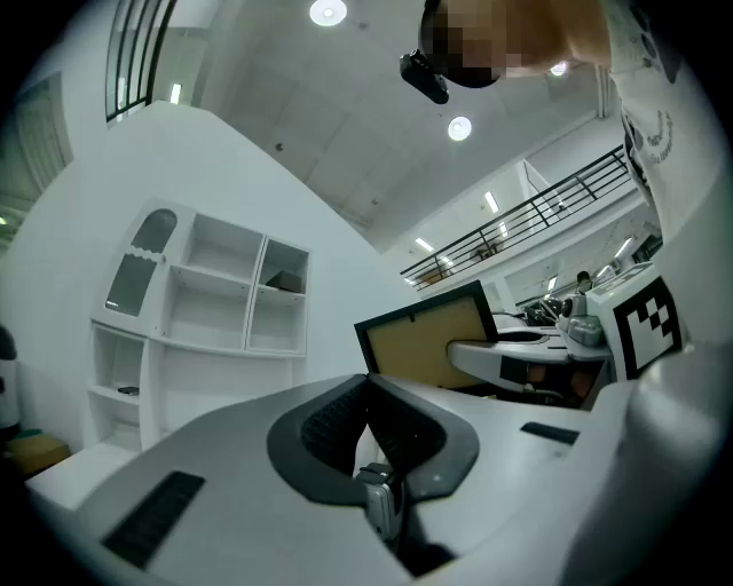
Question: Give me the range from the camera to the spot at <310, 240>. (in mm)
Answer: Roughly 1574 mm

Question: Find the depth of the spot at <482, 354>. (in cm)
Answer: Roughly 11.2 cm

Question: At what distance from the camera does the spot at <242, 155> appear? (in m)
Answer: Roughly 1.313 m

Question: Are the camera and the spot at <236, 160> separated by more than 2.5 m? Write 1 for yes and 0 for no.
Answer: 0

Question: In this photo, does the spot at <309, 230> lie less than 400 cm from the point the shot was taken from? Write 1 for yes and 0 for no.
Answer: 1

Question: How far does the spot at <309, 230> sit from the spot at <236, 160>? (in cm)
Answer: Roughly 109.7 cm

